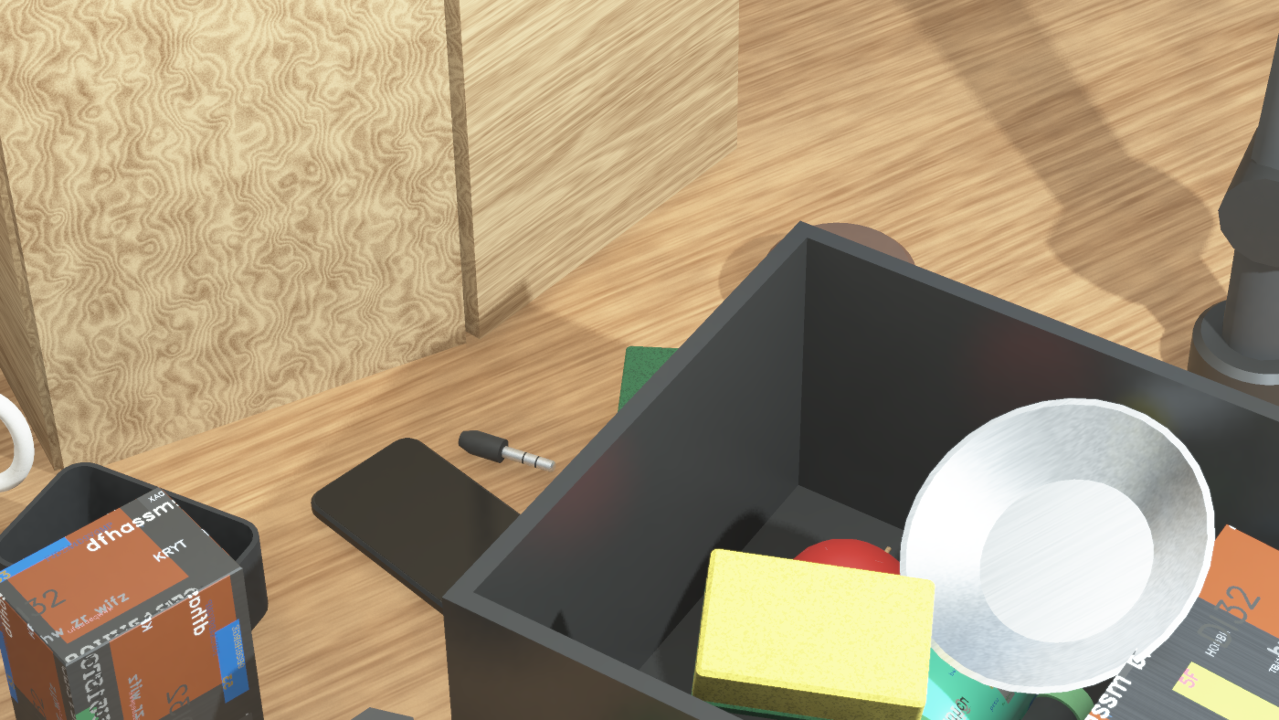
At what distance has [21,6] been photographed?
1.378m

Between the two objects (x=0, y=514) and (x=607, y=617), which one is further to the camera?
(x=0, y=514)

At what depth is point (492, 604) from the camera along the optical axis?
126.1 cm

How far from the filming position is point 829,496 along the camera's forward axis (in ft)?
5.069

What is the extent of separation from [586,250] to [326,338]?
0.175 m

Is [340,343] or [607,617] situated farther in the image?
[340,343]

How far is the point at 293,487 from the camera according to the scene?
1.560m

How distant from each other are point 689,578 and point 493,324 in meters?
0.241

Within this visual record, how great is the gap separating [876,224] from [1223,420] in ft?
1.299

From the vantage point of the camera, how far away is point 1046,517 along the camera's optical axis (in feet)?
4.364

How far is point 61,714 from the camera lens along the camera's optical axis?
4.256ft

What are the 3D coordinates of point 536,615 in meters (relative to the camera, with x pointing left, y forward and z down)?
(0.046, 1.331, 0.114)

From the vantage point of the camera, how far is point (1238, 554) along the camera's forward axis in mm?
1317

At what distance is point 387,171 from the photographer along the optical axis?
1.542m

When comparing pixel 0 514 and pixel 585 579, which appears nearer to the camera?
pixel 585 579

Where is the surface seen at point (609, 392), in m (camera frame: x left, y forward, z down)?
(0.016, 1.613, 0.018)

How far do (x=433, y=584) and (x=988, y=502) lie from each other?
0.307 m

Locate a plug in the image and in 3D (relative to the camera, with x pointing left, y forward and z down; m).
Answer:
[500,450], at (0.073, 1.565, 0.048)
